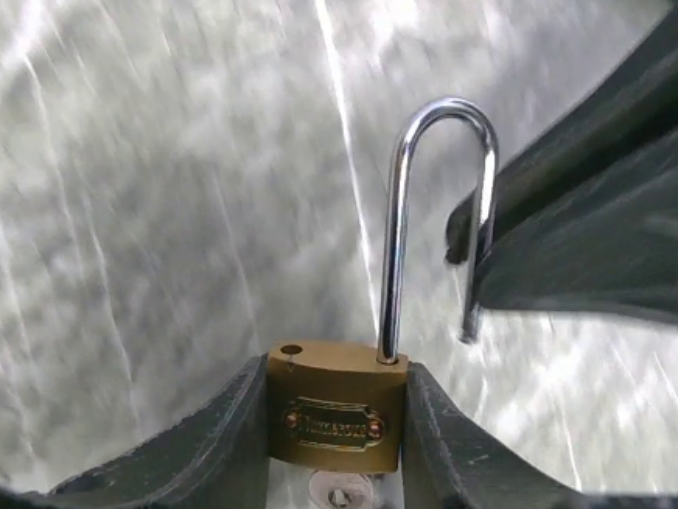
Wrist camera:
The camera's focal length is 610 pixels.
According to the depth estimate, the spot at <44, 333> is 13.9 centimetres from the camera.
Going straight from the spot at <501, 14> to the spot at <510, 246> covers 13.4 centimetres.
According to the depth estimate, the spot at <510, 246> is 11.7 centimetres from the camera.
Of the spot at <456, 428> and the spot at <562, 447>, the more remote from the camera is the spot at <562, 447>.
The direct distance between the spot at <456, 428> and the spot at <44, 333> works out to 9.6 centimetres.
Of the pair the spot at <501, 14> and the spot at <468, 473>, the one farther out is the spot at <501, 14>.
